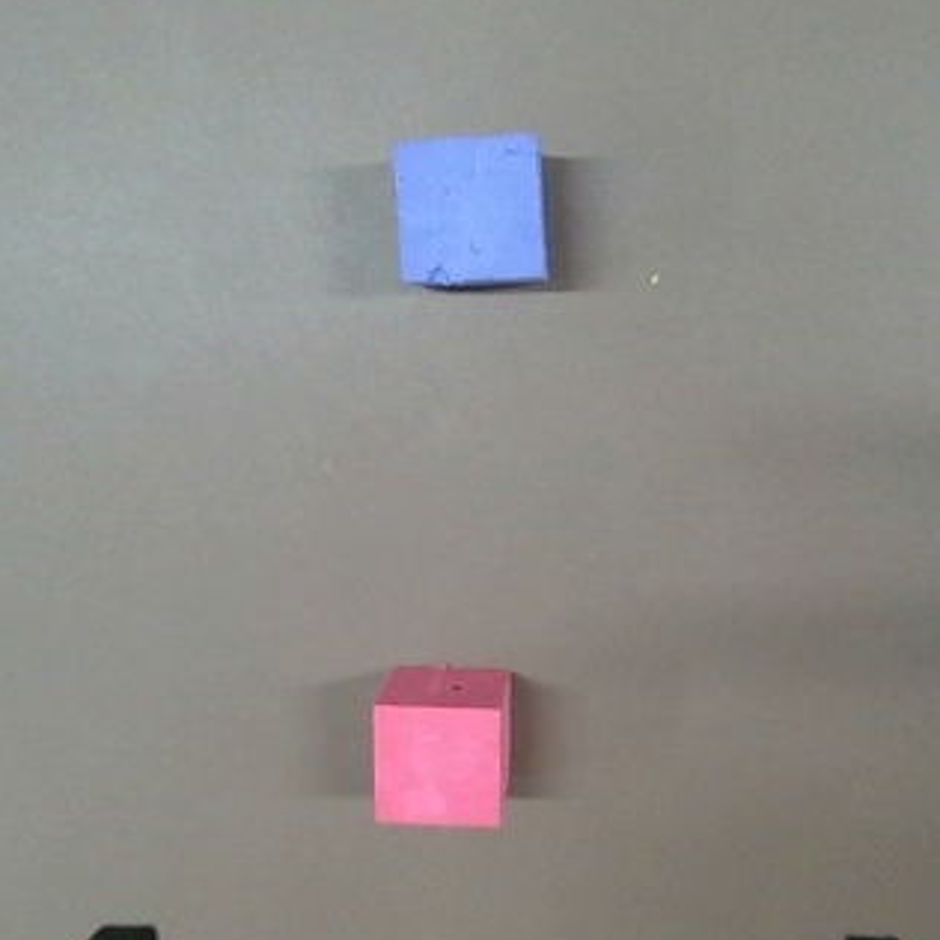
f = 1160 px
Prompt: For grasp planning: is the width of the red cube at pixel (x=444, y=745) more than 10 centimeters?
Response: No

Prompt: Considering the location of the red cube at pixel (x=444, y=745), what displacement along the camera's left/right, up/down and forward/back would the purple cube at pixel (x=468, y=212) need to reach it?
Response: 1.6 centimeters left, 23.3 centimeters down, 5.0 centimeters forward

